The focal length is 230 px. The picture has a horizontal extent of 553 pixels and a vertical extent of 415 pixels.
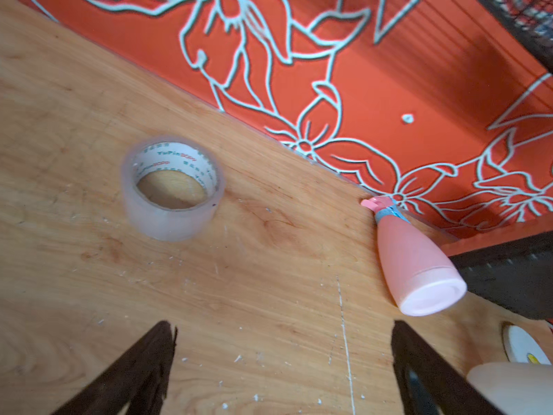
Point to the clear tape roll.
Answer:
(172,186)

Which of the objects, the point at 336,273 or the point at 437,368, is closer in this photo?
the point at 437,368

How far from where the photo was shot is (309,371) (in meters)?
0.234

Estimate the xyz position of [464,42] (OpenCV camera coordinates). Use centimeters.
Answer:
(24.1, -19.8, 28.4)

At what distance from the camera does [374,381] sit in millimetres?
257

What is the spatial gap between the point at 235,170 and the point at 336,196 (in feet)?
0.581

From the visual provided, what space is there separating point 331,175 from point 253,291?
249 millimetres

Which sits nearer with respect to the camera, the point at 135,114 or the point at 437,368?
the point at 437,368

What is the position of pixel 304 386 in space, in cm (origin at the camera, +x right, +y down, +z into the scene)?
(2.7, 15.9, 22.5)

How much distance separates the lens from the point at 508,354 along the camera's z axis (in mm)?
378

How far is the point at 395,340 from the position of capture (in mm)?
92

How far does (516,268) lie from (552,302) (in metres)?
0.144

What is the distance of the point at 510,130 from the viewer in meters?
0.352

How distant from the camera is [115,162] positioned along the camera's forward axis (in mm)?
256

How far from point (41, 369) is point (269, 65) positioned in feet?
1.226

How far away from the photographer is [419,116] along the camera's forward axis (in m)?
0.358

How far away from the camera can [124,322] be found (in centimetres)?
19.3
